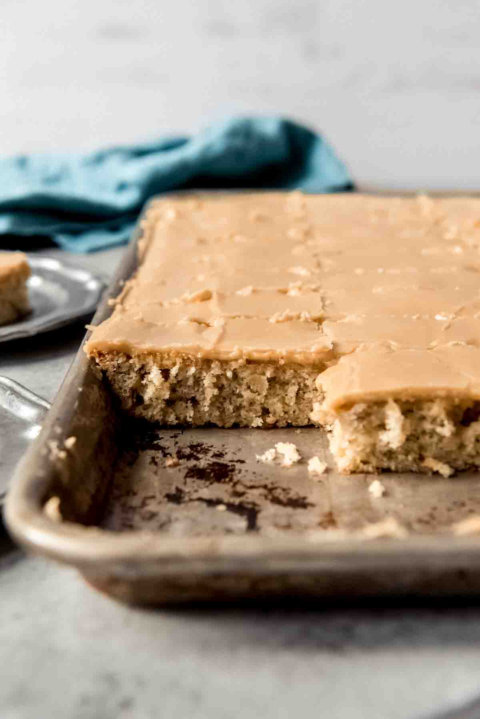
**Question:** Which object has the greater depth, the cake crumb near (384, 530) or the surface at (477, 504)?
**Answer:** surface at (477, 504)

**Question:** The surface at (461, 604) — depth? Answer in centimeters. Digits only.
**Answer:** 35.1

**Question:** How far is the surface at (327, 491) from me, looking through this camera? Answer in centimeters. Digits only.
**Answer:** 41.1

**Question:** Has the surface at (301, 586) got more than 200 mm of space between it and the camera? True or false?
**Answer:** True

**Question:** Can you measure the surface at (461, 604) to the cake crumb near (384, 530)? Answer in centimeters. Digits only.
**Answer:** 3.2

